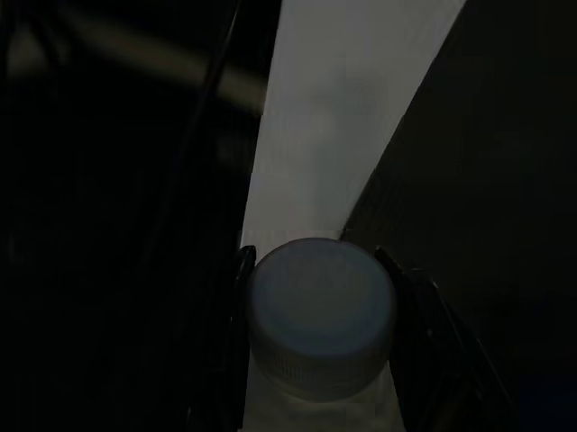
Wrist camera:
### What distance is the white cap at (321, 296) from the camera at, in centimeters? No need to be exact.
8 centimeters.

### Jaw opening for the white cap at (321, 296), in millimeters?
33 millimeters.

